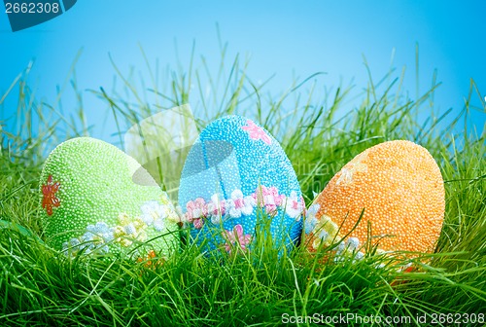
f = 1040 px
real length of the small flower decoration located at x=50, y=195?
~17 millimetres

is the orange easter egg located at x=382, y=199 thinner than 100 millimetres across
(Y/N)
Y

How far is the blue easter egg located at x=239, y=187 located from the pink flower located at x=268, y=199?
~13 millimetres

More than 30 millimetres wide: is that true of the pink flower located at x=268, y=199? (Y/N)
N

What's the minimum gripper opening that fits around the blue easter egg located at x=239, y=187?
~51 millimetres

